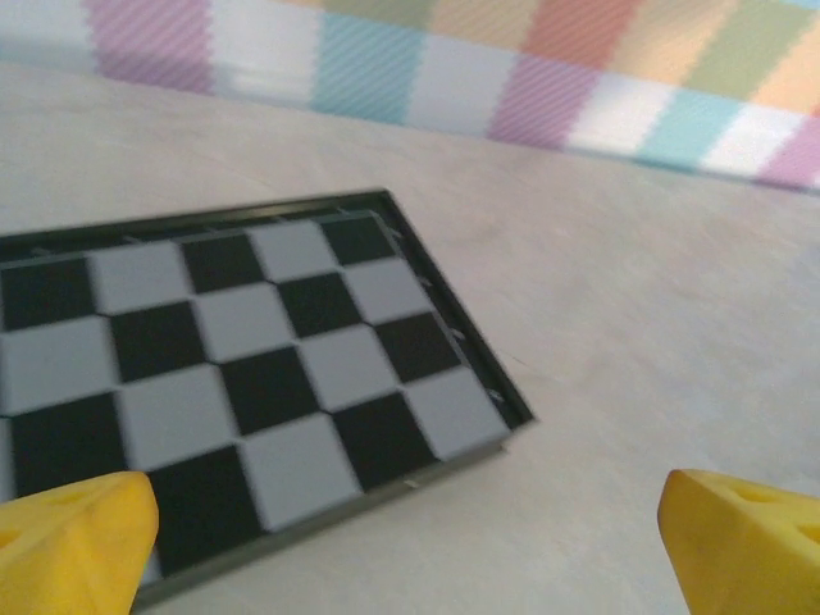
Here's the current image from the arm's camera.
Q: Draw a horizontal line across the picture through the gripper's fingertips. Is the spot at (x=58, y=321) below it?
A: No.
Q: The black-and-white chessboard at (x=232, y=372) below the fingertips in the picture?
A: No.
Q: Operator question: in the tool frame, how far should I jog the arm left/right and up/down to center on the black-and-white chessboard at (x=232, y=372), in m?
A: Shift 0.078 m left and 0.054 m down.
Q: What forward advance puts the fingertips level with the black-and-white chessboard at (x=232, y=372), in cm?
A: 12.6 cm more.
